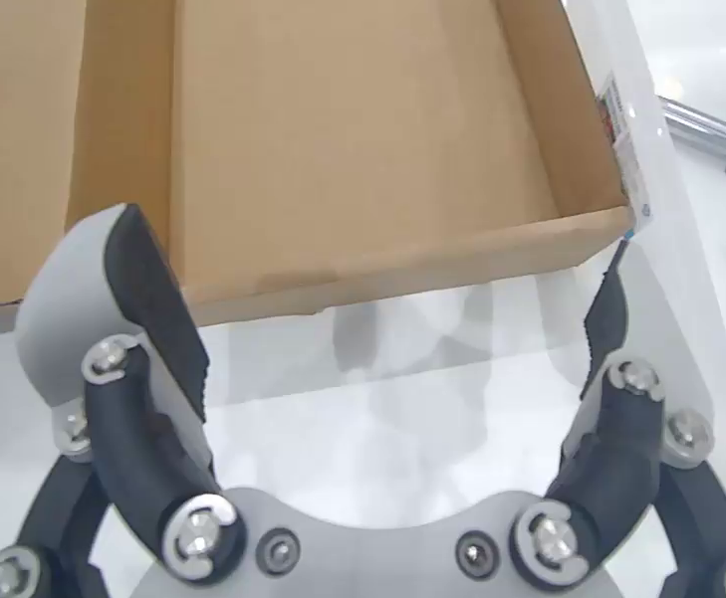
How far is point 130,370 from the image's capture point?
0.273 ft

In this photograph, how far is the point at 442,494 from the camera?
0.227m

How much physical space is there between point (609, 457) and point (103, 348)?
85 millimetres

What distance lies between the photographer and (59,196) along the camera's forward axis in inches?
7.08

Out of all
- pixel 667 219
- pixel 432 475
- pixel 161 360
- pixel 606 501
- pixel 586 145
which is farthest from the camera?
pixel 432 475

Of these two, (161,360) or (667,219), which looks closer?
(161,360)

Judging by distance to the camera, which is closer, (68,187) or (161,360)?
(161,360)

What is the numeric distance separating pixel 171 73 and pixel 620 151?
235 millimetres

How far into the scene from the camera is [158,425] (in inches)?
3.25

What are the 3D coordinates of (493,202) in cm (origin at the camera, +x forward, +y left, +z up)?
(22.5, -6.3, 4.6)

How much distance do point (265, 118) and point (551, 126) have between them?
0.472 feet

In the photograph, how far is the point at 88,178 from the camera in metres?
0.189

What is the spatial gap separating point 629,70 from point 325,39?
0.168m

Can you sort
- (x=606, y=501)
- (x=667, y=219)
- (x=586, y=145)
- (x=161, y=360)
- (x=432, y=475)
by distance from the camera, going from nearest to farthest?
1. (x=606, y=501)
2. (x=161, y=360)
3. (x=667, y=219)
4. (x=586, y=145)
5. (x=432, y=475)

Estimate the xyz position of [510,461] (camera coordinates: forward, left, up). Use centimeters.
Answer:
(22.5, -6.6, -7.2)

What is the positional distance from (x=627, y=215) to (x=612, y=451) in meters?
0.104

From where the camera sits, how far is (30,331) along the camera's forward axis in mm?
85

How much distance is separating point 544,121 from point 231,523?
0.210 meters

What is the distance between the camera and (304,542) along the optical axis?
2.63 inches

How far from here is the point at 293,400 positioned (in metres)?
0.238

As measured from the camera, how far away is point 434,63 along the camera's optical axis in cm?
24.1

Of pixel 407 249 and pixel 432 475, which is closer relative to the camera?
pixel 407 249

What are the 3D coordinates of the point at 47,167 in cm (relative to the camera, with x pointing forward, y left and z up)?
(18.4, 12.9, 5.3)
